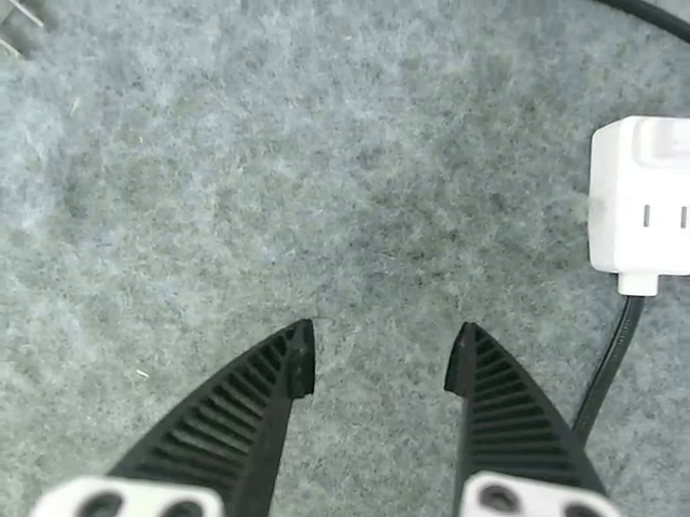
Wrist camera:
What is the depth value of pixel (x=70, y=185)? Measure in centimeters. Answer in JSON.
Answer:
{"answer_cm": 16.8}
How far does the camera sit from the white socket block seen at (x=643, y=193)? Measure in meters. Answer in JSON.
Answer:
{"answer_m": 0.153}
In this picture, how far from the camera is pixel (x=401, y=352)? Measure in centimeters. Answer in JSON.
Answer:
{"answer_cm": 16.8}
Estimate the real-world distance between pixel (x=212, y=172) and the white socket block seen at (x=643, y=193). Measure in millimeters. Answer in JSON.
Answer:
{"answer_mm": 139}
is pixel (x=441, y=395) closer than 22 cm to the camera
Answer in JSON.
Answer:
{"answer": true}
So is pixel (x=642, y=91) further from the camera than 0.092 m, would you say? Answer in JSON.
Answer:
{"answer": true}
